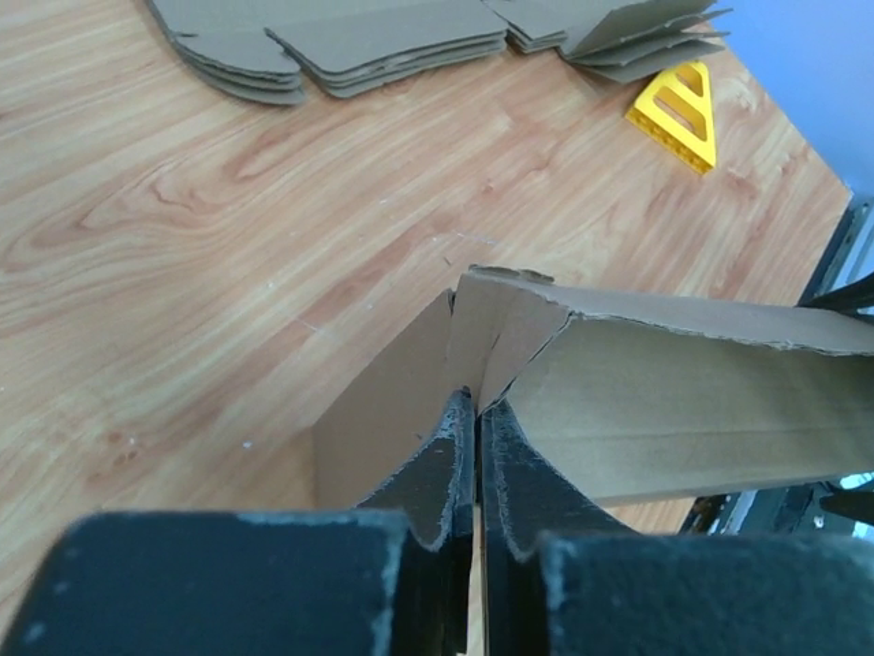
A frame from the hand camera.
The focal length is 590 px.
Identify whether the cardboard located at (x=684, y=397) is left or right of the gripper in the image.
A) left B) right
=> B
